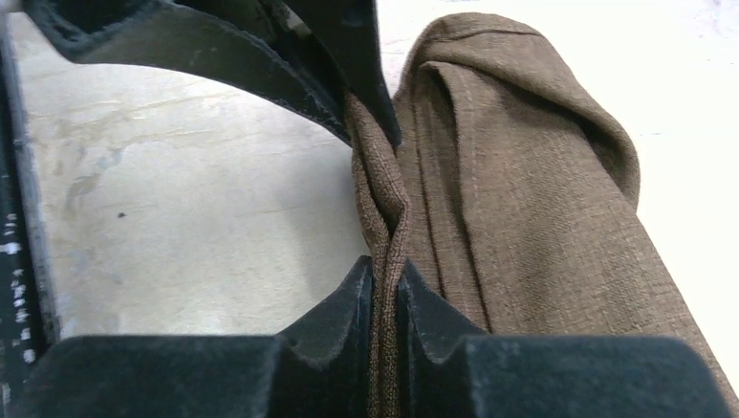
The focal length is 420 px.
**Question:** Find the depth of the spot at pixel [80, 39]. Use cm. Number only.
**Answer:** 7.1

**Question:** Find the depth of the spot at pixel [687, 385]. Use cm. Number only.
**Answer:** 3.0

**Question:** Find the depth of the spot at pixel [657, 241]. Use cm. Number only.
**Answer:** 17.0

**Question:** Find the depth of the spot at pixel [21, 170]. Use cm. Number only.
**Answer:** 20.8

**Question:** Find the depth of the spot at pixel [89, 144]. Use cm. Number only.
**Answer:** 21.5

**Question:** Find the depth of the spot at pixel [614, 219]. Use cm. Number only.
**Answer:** 15.2

